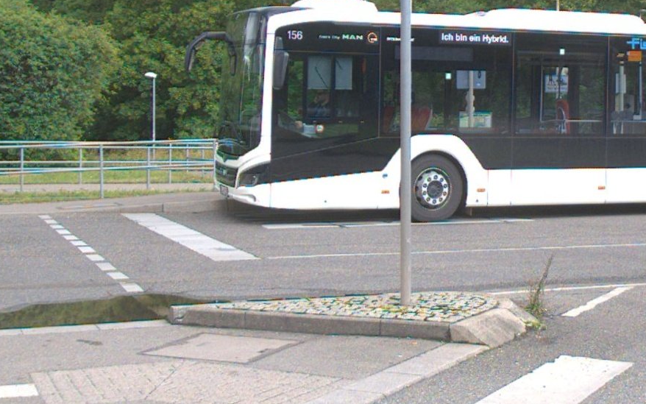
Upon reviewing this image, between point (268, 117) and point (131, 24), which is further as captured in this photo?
point (131, 24)

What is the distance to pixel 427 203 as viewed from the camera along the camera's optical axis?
56.1 feet

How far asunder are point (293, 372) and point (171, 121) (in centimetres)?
5492

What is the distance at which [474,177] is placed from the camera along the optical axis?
56.3 feet

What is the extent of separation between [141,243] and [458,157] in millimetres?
5006

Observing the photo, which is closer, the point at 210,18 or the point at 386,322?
the point at 386,322

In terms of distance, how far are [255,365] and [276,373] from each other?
26 centimetres

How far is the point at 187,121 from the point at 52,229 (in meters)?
42.3

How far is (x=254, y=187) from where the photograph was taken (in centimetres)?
1639

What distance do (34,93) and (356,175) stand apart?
80.4 feet

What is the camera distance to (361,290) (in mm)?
10609

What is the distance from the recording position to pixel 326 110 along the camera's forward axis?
16.8 m

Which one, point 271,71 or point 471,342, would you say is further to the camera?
point 271,71

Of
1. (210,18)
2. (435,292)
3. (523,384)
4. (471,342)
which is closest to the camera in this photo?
(523,384)

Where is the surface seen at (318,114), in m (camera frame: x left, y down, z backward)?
(0.06, -1.18, -16.87)

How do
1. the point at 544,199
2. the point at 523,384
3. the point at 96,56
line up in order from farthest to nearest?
the point at 96,56 → the point at 544,199 → the point at 523,384

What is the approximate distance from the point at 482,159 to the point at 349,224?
2117 millimetres

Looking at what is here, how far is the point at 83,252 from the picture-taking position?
43.6ft

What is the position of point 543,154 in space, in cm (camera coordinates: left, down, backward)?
(-327, -66, -1748)

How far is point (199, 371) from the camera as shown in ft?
23.7

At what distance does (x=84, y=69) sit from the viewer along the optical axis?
40.5 meters

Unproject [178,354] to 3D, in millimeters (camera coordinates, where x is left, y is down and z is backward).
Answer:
(905, 919, -7807)

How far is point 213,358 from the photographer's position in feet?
25.1
